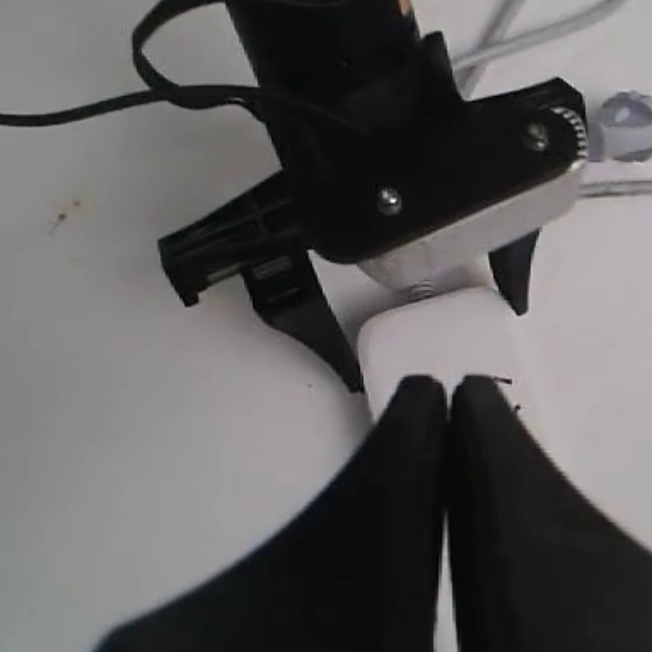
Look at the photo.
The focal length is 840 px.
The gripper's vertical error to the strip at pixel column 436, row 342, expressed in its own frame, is 8.8 centimeters down.
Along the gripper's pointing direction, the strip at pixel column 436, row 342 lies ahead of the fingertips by 21.3 centimeters.
